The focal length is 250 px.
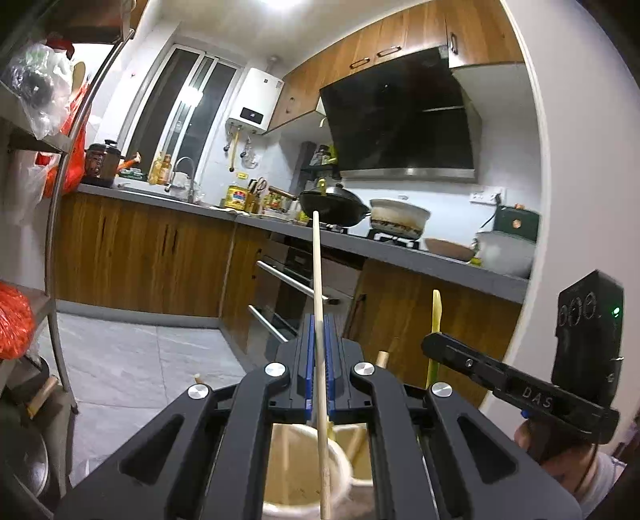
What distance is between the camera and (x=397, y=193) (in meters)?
1.26

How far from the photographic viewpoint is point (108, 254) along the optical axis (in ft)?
3.33

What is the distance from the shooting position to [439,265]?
17.88 inches

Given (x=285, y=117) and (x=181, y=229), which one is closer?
(x=181, y=229)

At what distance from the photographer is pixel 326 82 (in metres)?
1.25

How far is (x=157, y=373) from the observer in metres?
0.89

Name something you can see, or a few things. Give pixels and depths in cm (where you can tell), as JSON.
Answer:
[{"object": "wok", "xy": [334, 206], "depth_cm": 110.4}, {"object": "white wall", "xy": [580, 160]}, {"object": "wooden chopstick", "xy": [317, 260]}, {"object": "white ceramic jar", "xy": [300, 492]}]

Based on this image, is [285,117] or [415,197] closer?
[415,197]

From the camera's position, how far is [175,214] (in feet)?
4.02

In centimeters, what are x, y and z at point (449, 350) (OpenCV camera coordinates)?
(8.9, 5.8, 14.1)

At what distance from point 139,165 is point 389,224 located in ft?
6.29

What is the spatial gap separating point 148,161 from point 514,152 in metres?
2.39

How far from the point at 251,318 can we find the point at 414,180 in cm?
109.0

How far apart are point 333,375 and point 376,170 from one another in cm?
137.9

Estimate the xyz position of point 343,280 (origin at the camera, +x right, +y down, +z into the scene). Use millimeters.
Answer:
(75, 50, 703)

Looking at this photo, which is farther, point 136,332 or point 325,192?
point 136,332

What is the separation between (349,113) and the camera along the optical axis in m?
1.21

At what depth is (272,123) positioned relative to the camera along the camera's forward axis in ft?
5.75
